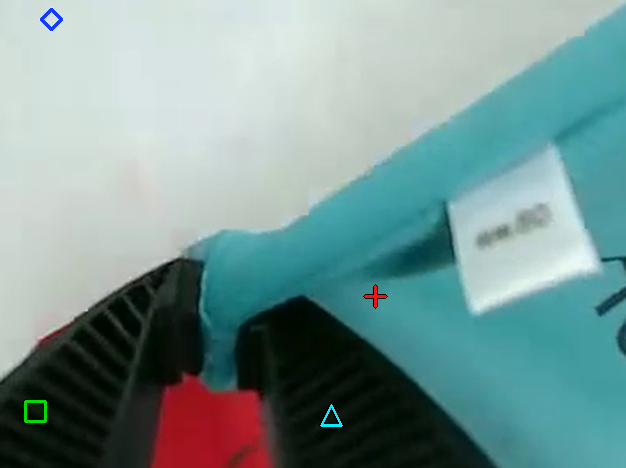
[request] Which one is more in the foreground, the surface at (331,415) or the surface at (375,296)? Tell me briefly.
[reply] the surface at (331,415)
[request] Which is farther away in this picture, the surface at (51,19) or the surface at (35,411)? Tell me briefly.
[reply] The surface at (51,19) is further away.
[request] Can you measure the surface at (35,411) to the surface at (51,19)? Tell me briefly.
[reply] My estimate is 0.307 m.
